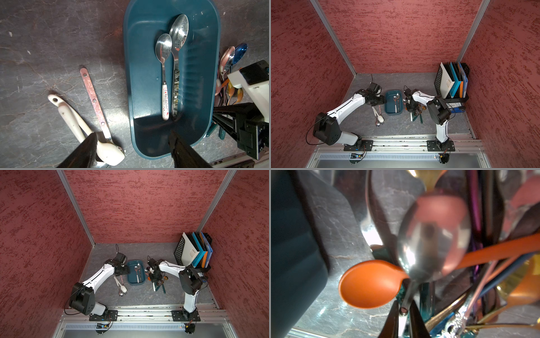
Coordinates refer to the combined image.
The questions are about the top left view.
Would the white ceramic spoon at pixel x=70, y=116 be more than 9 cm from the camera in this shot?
Yes.

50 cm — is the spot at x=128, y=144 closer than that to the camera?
Yes.

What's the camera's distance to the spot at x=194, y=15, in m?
0.169 m.

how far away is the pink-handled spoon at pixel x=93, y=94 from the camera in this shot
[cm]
17.1 cm.

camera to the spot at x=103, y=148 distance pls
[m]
0.179 m.

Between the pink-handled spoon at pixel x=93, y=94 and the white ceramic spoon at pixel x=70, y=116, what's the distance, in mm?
51 mm.

